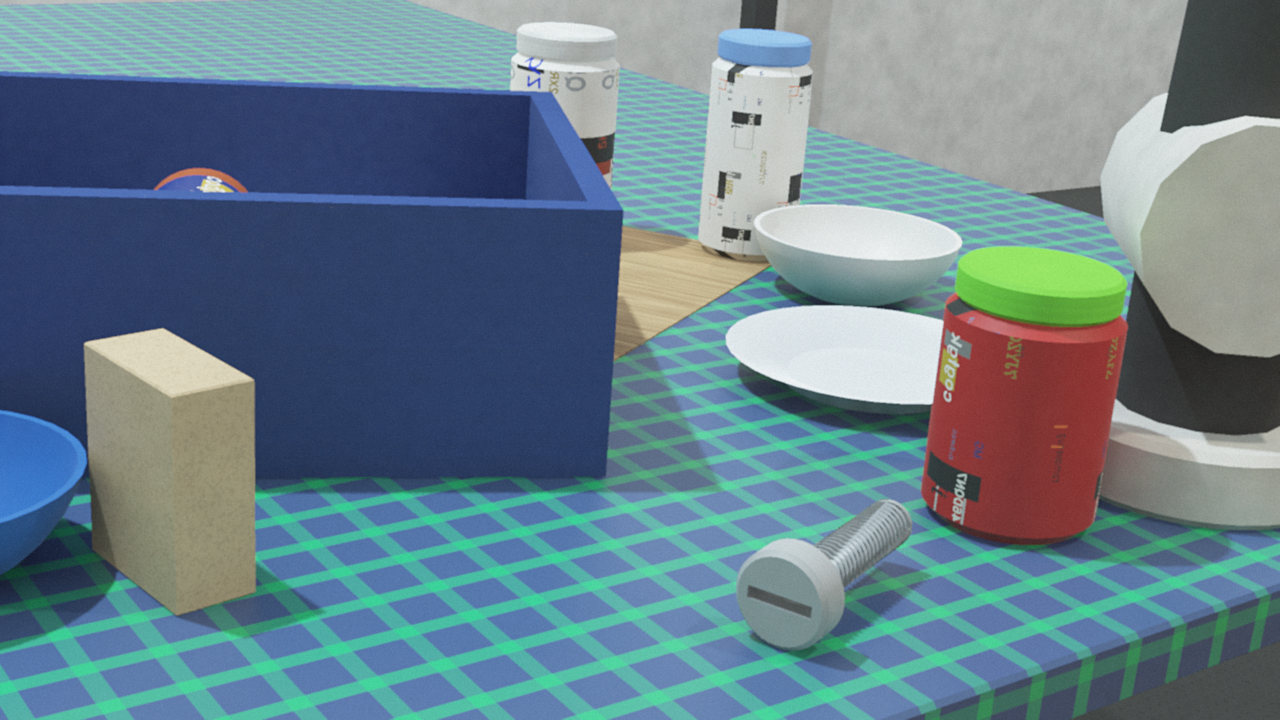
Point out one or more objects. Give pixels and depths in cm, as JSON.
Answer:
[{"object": "jar", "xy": [1024, 394], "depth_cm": 68.2}, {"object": "plate", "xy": [845, 355], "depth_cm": 91.6}]

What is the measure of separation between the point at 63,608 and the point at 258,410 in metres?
0.133

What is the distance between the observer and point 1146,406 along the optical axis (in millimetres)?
763

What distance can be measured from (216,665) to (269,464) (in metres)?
0.157

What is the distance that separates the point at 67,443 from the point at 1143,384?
0.458 meters

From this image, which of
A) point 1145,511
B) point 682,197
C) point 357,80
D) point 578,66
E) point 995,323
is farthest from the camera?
point 357,80

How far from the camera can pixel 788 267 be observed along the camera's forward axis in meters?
1.000

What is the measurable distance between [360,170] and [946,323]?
1.211 feet

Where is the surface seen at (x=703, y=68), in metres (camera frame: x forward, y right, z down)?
(3.736, 0.139, -0.639)

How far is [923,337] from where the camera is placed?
0.931 meters

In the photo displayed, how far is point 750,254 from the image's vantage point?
1084 millimetres

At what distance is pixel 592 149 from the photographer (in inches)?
41.64

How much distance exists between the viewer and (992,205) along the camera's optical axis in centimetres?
128.9

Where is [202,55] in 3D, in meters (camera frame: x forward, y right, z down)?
(1.664, -0.427, -0.297)

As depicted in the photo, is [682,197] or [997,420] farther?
[682,197]

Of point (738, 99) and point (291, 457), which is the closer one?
point (291, 457)

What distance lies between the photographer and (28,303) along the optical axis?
679mm

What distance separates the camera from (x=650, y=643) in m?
0.608
